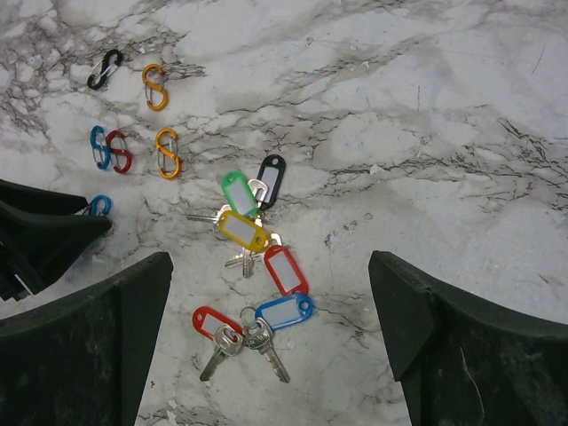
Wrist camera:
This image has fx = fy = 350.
To avoid crossing, the arm entering from the image's left edge should take which object, the yellow-tagged key at x=243, y=231 or the black clip at x=105, y=73?
A: the yellow-tagged key
B: the black clip
B
In a top-to-bottom list of what's in the photo, would the green tag at x=235, y=188 be placed after the black clip at x=105, y=73?
A: no
B: yes
B
Which direction, left or right as seen in the image, should the black clip at x=105, y=73 be nudged to get it closer to the yellow-tagged key at x=243, y=231?
A: left
B: right
B
